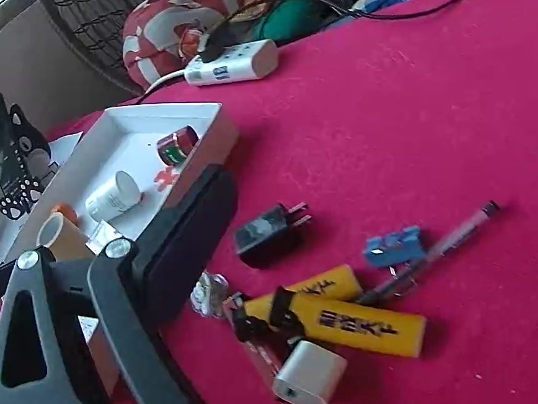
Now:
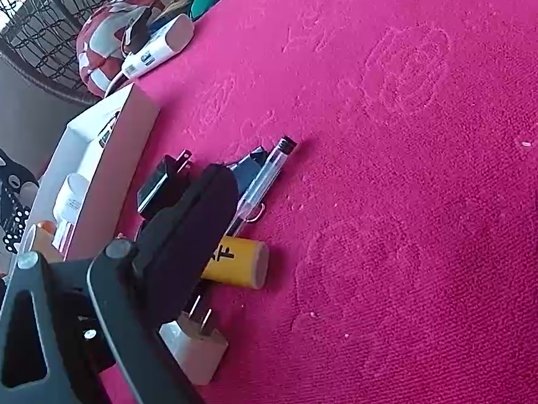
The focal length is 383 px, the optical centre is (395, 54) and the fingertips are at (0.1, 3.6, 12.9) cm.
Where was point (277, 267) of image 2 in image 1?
[435, 338]
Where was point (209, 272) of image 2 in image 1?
[371, 343]
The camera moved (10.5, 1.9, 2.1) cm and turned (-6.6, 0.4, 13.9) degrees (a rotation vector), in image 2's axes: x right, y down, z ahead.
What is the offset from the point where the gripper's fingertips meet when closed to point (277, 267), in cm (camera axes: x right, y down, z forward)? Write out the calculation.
Same point in image 1: (435, 338)
Lens distortion: too large to triangulate
Estimated depth ≈ 15.0 cm
Right of the camera ≈ -5.4 cm
Down from the camera ≈ 9.7 cm
Offset = (right, down, depth) − fingertips = (-5.4, 9.7, 15.0) − (0.1, 3.6, 12.9) = (-5.5, 6.1, 2.1) cm
Is that point where the fingertips would close? no
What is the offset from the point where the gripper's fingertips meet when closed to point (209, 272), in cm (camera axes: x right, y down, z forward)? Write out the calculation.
Same point in image 1: (371, 343)
Lens distortion: too large to triangulate
Estimated depth ≈ 14.4 cm
Right of the camera ≈ -8.8 cm
Down from the camera ≈ 10.3 cm
Offset = (right, down, depth) − fingertips = (-8.8, 10.3, 14.4) − (0.1, 3.6, 12.9) = (-8.9, 6.7, 1.5) cm
Is that point where the fingertips would close? no
